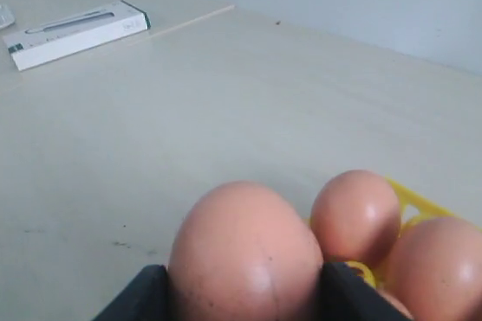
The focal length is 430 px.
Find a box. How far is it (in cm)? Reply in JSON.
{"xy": [40, 45], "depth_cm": 59.3}
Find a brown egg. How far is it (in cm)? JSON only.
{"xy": [245, 264], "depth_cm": 10.3}
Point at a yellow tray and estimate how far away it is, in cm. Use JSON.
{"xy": [415, 206], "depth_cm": 23.8}
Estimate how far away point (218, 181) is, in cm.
33.5
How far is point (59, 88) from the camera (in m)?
0.52
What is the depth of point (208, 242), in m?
0.11
